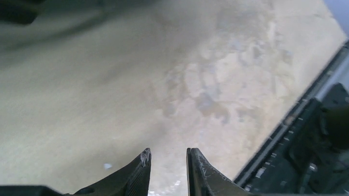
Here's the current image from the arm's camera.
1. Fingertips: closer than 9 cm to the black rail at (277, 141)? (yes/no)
No
